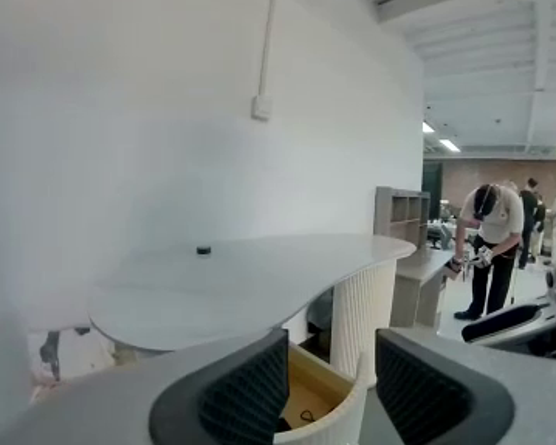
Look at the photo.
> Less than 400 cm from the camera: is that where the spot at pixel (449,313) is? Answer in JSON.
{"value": true}
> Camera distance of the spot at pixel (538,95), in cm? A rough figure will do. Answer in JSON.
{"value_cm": 163}
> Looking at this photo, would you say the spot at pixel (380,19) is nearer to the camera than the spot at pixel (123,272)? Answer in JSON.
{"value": false}
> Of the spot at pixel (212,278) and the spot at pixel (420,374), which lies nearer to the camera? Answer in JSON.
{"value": "spot at pixel (420,374)"}
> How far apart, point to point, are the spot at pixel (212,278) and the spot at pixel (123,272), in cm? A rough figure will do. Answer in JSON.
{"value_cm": 27}
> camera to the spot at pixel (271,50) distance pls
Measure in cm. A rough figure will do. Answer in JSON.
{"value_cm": 99}
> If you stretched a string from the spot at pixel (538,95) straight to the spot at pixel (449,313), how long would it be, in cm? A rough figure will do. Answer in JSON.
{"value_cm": 319}
